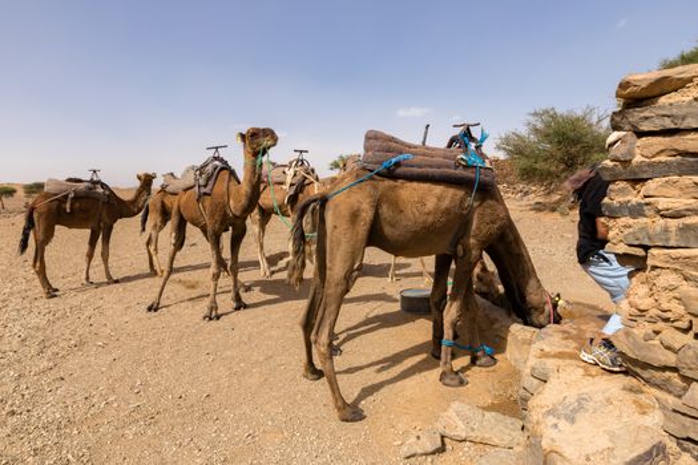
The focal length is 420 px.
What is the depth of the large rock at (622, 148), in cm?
269.5
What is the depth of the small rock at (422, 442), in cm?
319.3
